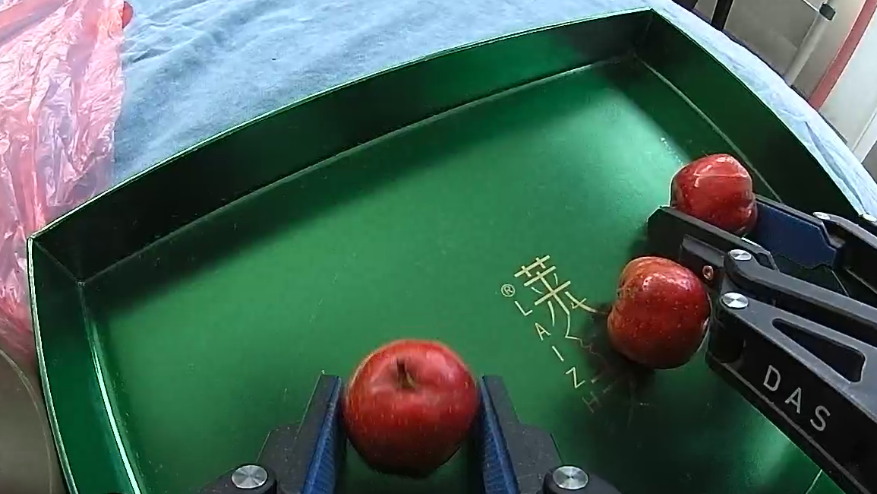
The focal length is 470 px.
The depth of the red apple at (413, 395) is 9.7 centimeters.
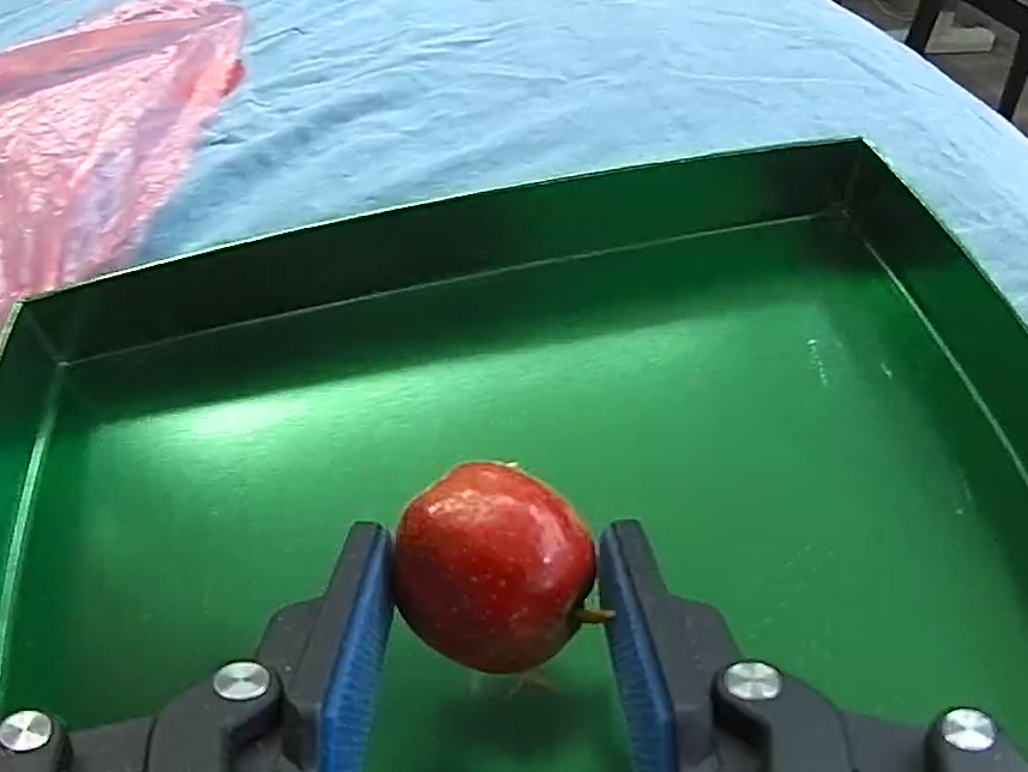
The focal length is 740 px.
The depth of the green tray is 20.7 centimeters.
